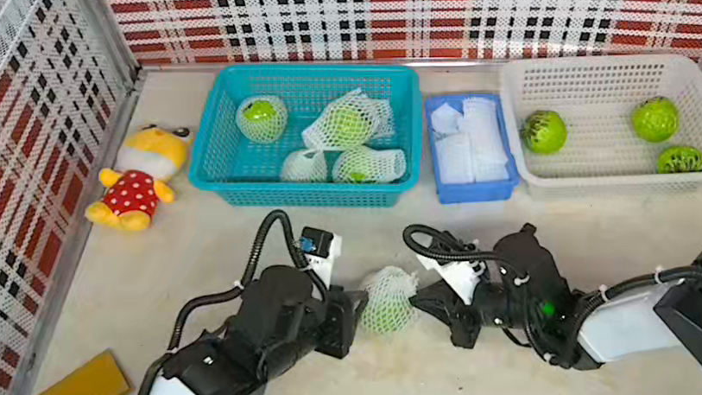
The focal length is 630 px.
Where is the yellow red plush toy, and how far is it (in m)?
(154, 155), 1.034 m
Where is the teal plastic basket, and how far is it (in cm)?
(315, 135), 99.7 cm
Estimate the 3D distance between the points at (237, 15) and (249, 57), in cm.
11.1
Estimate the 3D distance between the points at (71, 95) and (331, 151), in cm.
46.8
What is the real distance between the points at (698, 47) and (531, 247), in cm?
72.2
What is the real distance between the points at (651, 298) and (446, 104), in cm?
58.9
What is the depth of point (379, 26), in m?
1.236
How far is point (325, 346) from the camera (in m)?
0.742
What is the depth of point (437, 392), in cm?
85.2
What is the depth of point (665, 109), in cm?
106.4
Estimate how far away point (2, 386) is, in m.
0.892
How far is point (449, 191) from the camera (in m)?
1.011
